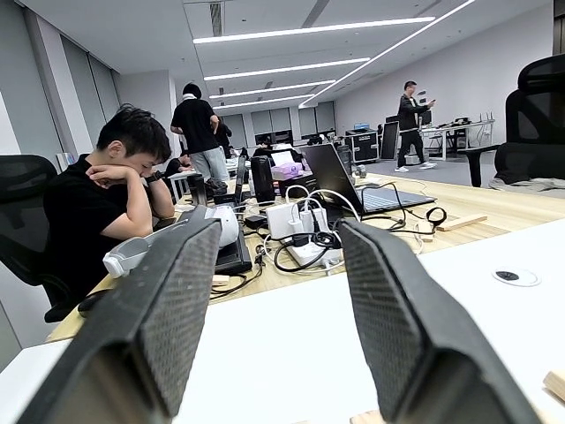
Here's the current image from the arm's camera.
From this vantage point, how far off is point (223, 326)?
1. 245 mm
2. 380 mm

2

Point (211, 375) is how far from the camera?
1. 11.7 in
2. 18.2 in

1

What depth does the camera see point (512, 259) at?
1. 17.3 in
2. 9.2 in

1

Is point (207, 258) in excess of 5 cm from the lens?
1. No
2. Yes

2

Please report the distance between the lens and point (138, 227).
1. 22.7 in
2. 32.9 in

2

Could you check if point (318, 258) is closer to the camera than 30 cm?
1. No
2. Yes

1

